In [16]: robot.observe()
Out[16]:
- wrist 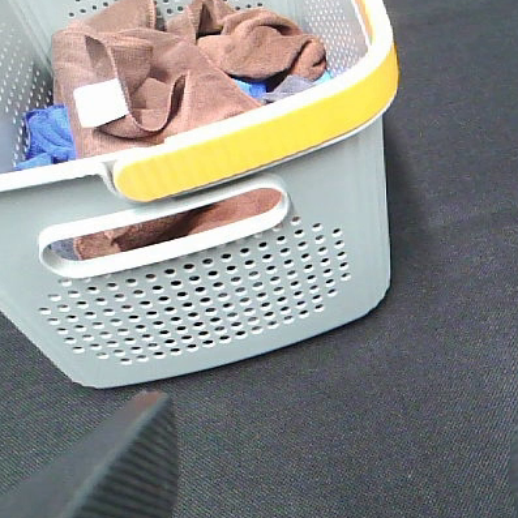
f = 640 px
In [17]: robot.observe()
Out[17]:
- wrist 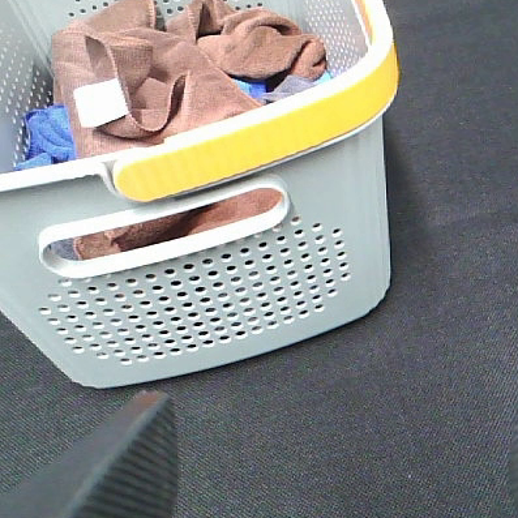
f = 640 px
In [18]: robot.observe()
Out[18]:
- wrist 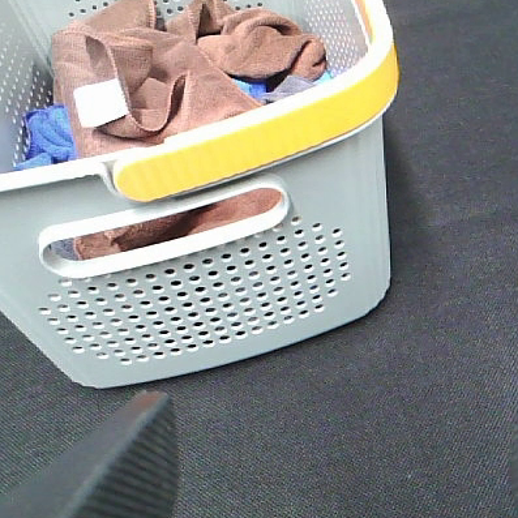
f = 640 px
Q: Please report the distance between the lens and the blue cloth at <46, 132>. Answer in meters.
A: I'd estimate 0.482 metres.
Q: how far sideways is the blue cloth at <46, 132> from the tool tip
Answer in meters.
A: 0.214 metres to the left.
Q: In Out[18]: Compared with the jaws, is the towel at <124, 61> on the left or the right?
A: That's left.
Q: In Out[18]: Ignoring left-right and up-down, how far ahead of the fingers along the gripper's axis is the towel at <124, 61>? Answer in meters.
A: 0.408 metres or so.
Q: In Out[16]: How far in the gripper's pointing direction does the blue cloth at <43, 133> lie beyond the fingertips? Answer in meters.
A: 0.391 metres in the pointing direction.
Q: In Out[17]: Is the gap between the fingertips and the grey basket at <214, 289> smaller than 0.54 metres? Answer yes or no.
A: Yes.
